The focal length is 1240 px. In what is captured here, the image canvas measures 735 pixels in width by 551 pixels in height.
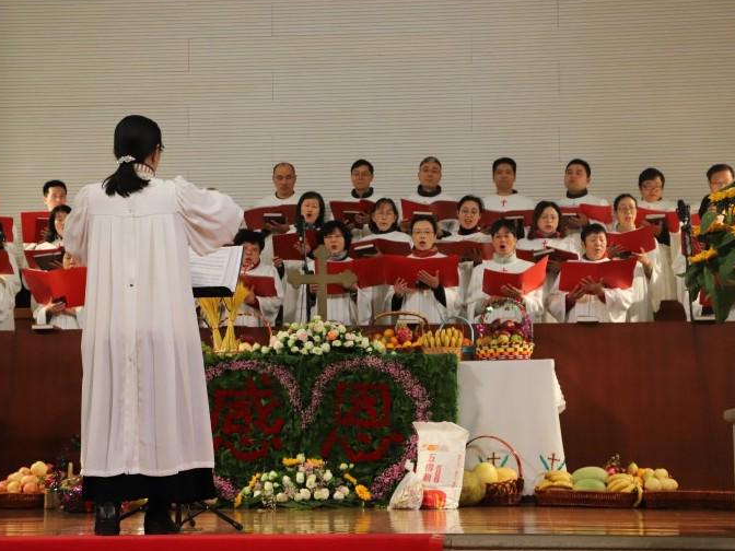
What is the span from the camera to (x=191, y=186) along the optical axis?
196 inches

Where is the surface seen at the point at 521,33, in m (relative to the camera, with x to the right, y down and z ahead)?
(1.54, -2.43, 12.41)

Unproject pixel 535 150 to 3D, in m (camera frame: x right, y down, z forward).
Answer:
(1.67, -1.25, 12.35)

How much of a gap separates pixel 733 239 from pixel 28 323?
5.26 meters

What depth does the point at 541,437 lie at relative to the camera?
6989mm

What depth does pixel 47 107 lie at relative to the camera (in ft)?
41.5

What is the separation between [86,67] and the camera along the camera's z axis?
500 inches

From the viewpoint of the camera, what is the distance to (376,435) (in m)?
6.71

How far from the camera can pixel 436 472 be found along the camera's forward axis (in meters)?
6.46

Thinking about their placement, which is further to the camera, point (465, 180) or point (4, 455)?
point (465, 180)

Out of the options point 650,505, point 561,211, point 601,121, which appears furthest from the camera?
point 601,121

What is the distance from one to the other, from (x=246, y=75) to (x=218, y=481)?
6810mm

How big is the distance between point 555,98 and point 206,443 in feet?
27.0

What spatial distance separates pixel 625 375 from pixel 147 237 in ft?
12.6

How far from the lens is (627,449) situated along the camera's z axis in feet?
25.1

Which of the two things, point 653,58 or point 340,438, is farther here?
point 653,58

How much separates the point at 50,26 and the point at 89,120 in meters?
1.08

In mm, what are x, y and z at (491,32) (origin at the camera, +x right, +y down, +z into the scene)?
(1246, -2443, 12429)

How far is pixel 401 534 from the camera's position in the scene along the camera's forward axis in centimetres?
426

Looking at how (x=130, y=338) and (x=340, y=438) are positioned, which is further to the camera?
(x=340, y=438)

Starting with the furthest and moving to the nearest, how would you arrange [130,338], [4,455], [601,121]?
[601,121] > [4,455] > [130,338]

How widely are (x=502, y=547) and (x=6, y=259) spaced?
659 centimetres

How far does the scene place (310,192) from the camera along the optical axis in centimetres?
984
